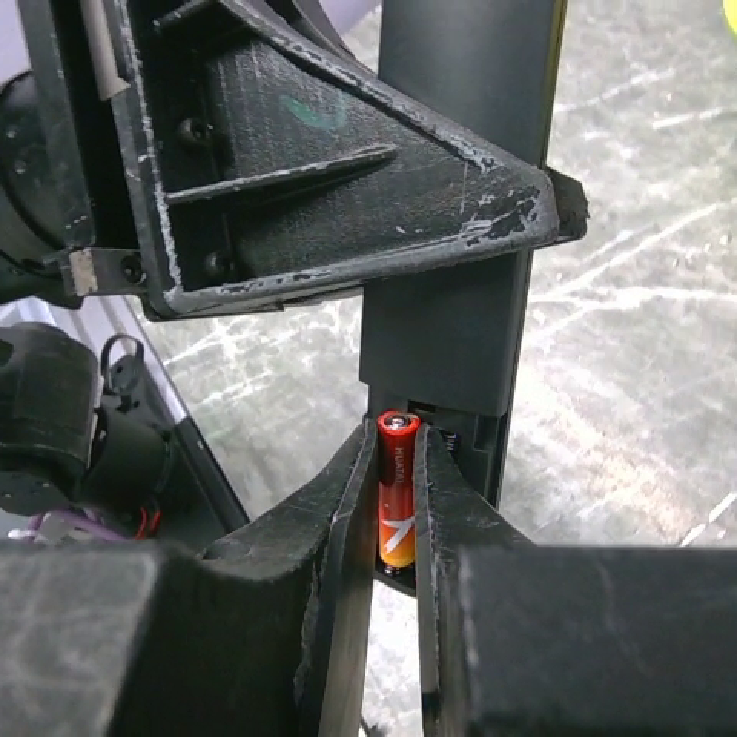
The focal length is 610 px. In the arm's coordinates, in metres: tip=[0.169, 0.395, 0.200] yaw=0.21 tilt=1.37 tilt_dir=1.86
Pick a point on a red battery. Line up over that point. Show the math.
Red battery: at (396, 426)
Going straight down, the gripper lands at: (398, 440)
Error right in the picture: about 0.002 m
Error up in the picture: about 0.002 m
Picture right, in the arm's axes = (cos(yaw), sin(yaw)) = (cos(0.21), sin(0.21)) = (0.978, 0.208)
Picture up, in the arm's axes = (-sin(yaw), cos(yaw)) = (-0.208, 0.978)
Move = error right * picture right + error up * picture up = 0.002 * (0.978, 0.208) + 0.002 * (-0.208, 0.978) = (0.002, 0.002) m
Goal = tip + move = (0.169, 0.395) + (0.002, 0.002) = (0.171, 0.397) m
Distance to move = sqrt(0.002^2 + 0.002^2) = 0.003 m
Lined up already (within 0.02 m)? 0.003 < 0.02, so yes
